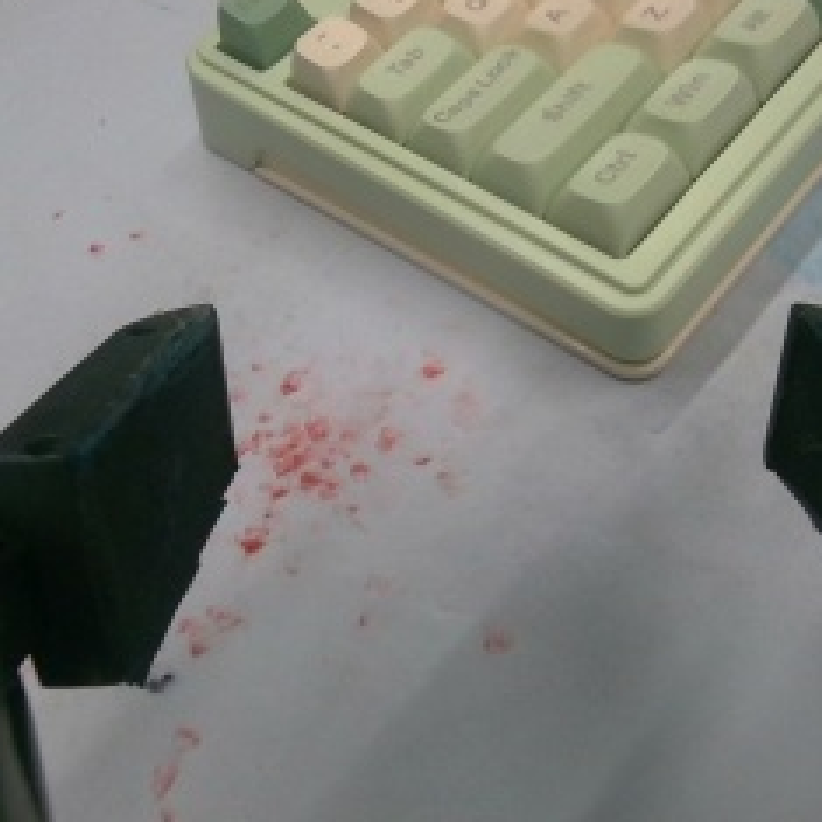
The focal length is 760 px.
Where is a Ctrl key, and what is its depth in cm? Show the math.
Position in the image: (617, 194)
Endpoints: (581, 236), (662, 145)
Apparent size = √((662 − 581)² + (236 − 145)²) = 122 px
Actual size ≈ 2.2 cm
Distance = focal length × actual size ÷ apparent size = 760 × 2.2 ÷ 122 = 13.7 cm
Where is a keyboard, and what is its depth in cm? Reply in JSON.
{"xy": [571, 134], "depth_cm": 14.4}
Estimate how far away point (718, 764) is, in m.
0.112
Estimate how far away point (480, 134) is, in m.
0.152
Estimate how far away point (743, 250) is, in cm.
14.9
